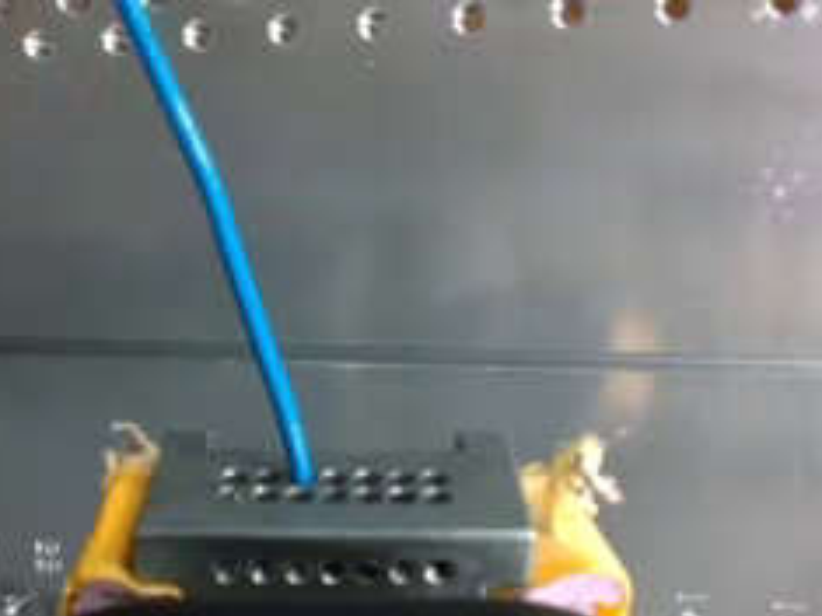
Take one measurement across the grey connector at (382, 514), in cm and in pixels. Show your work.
Physical span ≈ 4.3 cm
Endpoints: (145, 514), (526, 514)
Span in the image = 526 − 145 = 381 px
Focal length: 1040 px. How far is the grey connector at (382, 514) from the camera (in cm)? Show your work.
Depth = focal length × physical span / span in the image = 1040 × 4.3 / 381 = 11.7 cm
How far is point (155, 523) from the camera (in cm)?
11.6
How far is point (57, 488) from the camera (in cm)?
26.9
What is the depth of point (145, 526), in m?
0.116
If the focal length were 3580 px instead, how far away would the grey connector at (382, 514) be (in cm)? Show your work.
Depth = focal length × physical span / span in the image = 3580 × 4.3 / 381 = 40.4 cm
